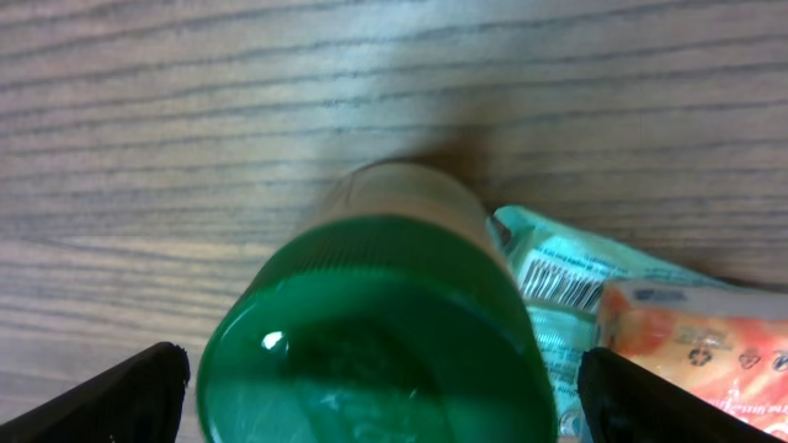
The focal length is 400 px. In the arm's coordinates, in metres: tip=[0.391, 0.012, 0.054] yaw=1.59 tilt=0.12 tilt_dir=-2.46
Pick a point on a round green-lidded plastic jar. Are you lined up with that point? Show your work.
Round green-lidded plastic jar: pixel (373, 348)
Spot straight below the gripper: (402, 260)
Offset right in the image ≈ -0.001 m
Offset up in the image ≈ 0.023 m (measured parallel to the ground, though from here the point appears below the landing spot)
Image right, in the arm's axes = (cos(yaw), sin(yaw)) = (cos(1.59), sin(1.59)) = (-0.019, 1.000)
Image up, in the arm's axes = (-sin(yaw), cos(yaw)) = (-1.000, -0.019)
Move = offset right × image right + offset up × image up = -0.001 × (-0.019, 1.000) + 0.023 × (-1.000, -0.019) = (-0.023, -0.001) m
Goal = tip + move = (0.391, 0.012) + (-0.023, -0.001) = (0.368, 0.011) m
Length of the move = √((-0.023)² + (-0.001)²) = 0.023 m
Lined up (within 0.02 m)? 0.023 ≥ 0.02, so no
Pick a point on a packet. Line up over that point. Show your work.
Packet: pixel (702, 334)
Spot straight below the gripper: (402, 260)
Offset right in the image ≈ 0.085 m
Offset up in the image ≈ -0.002 m
Image right, in the arm's axes = (cos(yaw), sin(yaw)) = (cos(1.59), sin(1.59)) = (-0.019, 1.000)
Image up, in the arm's axes = (-sin(yaw), cos(yaw)) = (-1.000, -0.019)
Move = offset right × image right + offset up × image up = 0.085 × (-0.019, 1.000) + (-0.002) × (-1.000, -0.019) = (0.000, 0.085) m
Goal = tip + move = (0.391, 0.012) + (0.000, 0.085) = (0.391, 0.097) m
Length of the move = √(0.000² + 0.085²) = 0.085 m
Lined up before moving (within 0.02 m)? 0.085 ≥ 0.02, so no
